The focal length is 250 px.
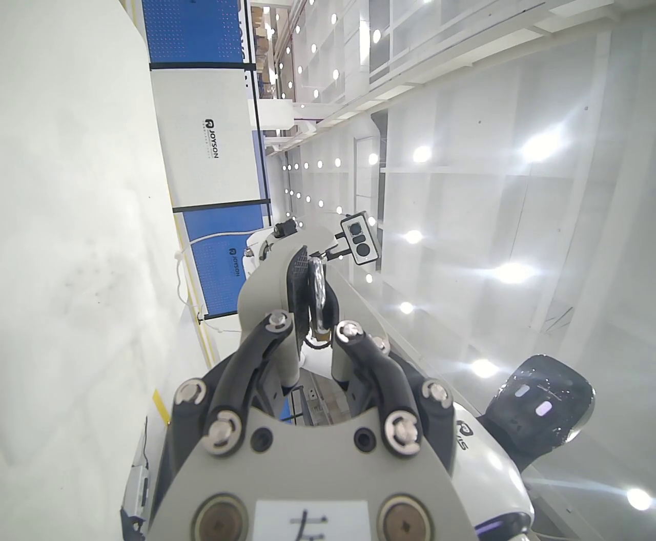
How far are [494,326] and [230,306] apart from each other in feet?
23.17

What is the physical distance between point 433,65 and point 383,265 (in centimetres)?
665.5

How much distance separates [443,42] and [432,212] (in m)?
4.43

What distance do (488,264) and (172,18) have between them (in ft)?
25.91

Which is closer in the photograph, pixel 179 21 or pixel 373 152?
pixel 179 21

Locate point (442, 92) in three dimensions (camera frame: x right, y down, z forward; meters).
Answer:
(3.557, -5.163, 6.770)

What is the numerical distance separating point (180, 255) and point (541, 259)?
288.84 inches

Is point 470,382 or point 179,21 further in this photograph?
point 470,382

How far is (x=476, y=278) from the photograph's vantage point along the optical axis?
23.029 feet

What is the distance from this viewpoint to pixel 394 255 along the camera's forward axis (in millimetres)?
9670

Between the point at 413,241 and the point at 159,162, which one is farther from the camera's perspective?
the point at 413,241

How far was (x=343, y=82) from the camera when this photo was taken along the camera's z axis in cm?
955.0

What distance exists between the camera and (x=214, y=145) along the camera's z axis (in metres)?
2.73

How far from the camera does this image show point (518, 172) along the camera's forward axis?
18.178ft

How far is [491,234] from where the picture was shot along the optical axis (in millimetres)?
6425

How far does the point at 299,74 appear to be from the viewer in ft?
36.76

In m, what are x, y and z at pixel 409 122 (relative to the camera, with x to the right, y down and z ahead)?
(3.037, -5.022, 8.022)

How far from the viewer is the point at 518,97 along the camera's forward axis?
5125mm

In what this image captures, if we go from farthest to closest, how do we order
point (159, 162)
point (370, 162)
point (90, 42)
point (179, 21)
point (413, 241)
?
point (370, 162)
point (413, 241)
point (179, 21)
point (159, 162)
point (90, 42)

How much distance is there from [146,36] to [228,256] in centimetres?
244.2

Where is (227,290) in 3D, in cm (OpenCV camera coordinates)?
(-131.3, 26.9, 353.7)

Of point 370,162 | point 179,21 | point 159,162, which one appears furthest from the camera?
point 370,162

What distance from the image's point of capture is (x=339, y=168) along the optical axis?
11.51 metres
